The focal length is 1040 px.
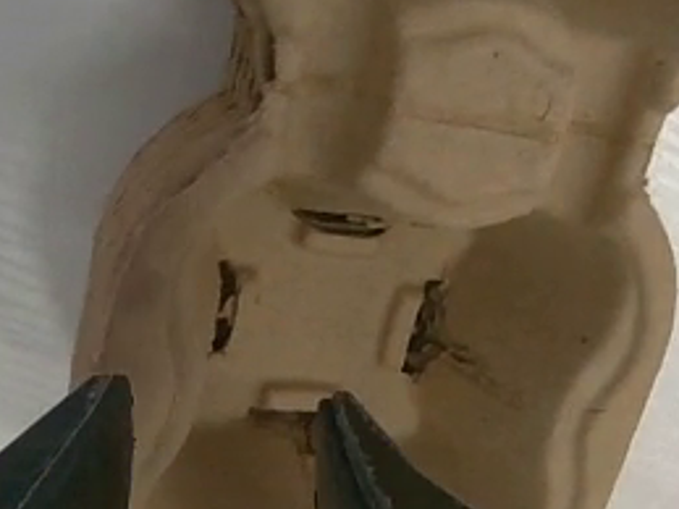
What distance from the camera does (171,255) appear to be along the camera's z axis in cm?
15.7

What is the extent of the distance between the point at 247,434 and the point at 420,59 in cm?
8.9

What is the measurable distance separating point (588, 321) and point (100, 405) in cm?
9.6

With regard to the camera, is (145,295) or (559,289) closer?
(145,295)

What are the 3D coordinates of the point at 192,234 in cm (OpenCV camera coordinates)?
(-2.3, -0.3, 15.8)

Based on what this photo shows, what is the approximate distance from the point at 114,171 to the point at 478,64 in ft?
0.309

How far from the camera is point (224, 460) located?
7.92 inches

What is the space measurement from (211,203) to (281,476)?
2.76 inches

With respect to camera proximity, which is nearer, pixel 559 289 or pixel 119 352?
pixel 119 352

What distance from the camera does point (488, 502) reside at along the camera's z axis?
20.5 centimetres

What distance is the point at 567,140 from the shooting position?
0.562 feet

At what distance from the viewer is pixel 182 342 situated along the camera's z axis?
0.538 ft

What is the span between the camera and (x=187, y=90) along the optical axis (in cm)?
21.8

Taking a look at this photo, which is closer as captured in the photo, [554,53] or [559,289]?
[554,53]

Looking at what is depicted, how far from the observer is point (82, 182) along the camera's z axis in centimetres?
21.9

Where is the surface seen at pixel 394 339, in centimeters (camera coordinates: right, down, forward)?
(1.1, 1.7, 21.0)

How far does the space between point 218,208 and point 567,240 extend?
0.216 feet

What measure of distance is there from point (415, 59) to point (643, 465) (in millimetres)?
188

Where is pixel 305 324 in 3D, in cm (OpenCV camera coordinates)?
(-0.7, 1.4, 20.3)

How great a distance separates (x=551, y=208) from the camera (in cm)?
18.3

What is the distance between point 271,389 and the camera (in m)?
0.206
